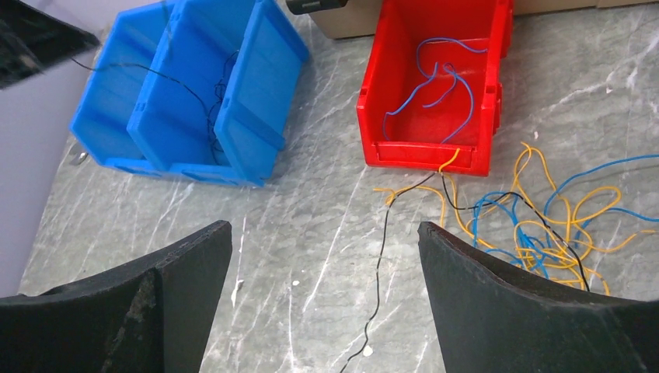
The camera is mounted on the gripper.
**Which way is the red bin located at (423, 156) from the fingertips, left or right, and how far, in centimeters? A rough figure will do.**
Right by 9 centimeters.

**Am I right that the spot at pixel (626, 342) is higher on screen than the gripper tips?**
No.

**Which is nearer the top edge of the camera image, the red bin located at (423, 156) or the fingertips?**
The red bin located at (423, 156).

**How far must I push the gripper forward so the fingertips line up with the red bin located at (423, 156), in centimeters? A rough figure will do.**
15 centimeters.

